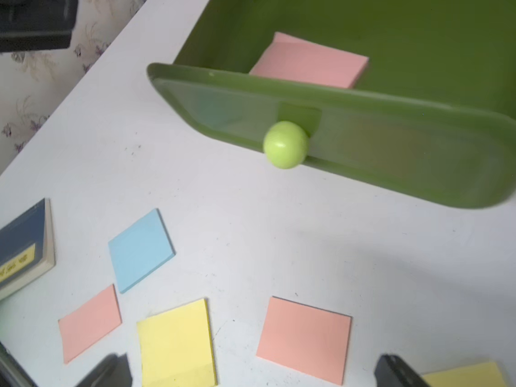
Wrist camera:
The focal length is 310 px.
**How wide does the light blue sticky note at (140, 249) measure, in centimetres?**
7.9 cm

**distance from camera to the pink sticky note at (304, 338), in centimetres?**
27.6 cm

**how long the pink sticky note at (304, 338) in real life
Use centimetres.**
7.5 cm

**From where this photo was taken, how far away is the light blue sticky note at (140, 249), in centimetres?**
38.4 cm

